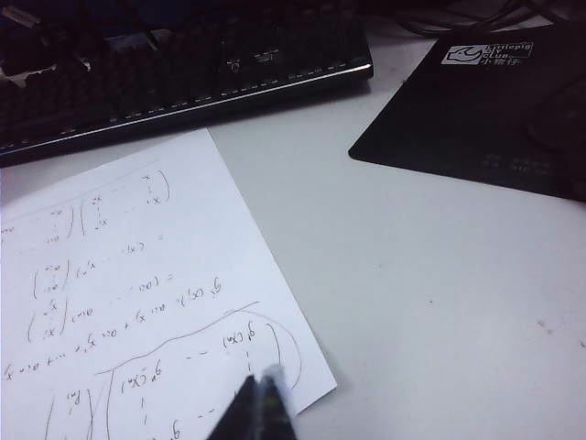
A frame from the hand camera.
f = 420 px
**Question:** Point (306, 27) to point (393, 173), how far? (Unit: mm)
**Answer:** 203 millimetres

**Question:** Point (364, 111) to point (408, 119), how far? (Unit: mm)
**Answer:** 43 millimetres

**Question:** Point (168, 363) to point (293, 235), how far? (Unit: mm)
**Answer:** 106 millimetres

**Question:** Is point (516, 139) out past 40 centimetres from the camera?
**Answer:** no

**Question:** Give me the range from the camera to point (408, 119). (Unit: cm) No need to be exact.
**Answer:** 34 centimetres

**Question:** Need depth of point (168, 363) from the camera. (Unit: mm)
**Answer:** 223 millimetres

